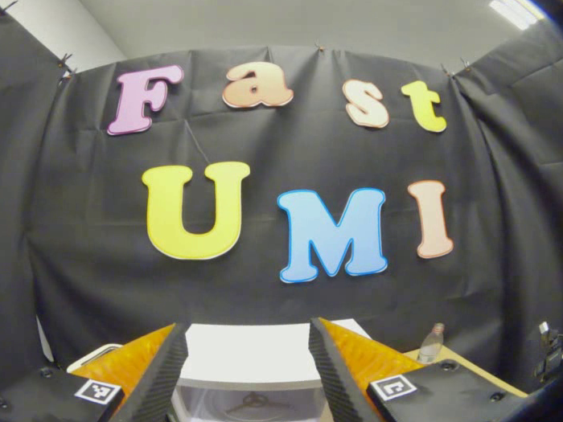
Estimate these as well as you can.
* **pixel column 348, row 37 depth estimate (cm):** 172.6
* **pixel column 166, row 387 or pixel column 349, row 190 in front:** pixel column 166, row 387
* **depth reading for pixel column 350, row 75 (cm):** 89.2
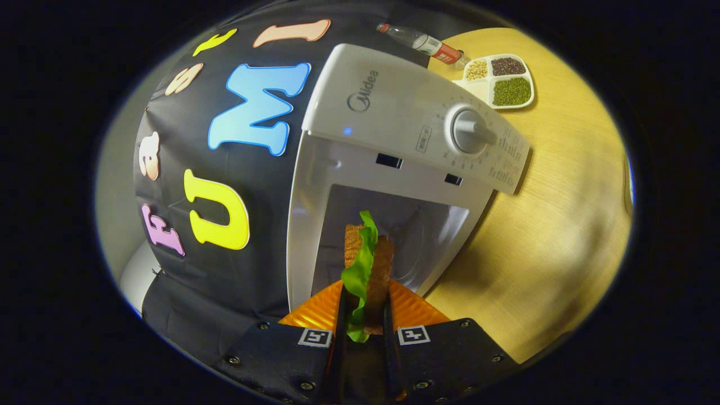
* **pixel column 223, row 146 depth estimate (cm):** 41.1
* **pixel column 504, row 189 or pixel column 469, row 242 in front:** pixel column 504, row 189
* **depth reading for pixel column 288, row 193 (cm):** 51.8
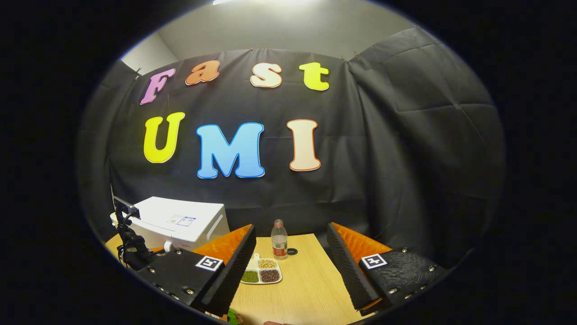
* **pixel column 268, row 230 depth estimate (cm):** 70.1
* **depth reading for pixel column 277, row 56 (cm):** 69.1
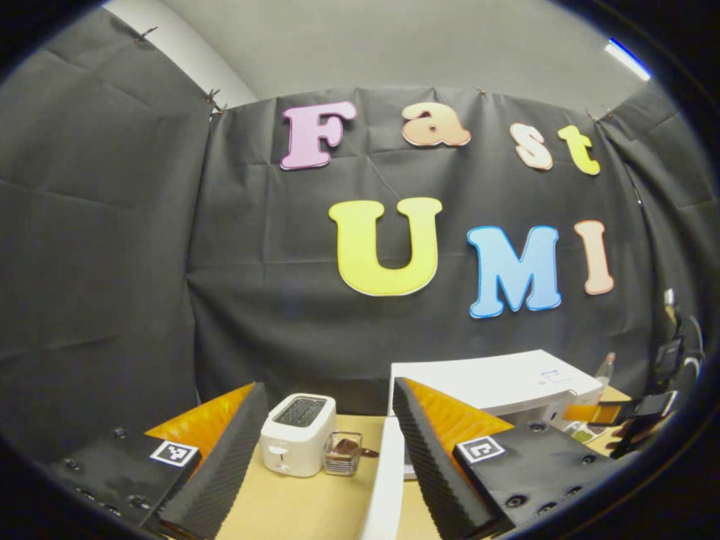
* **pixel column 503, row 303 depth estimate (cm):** 78.5
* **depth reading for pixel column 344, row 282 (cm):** 79.7
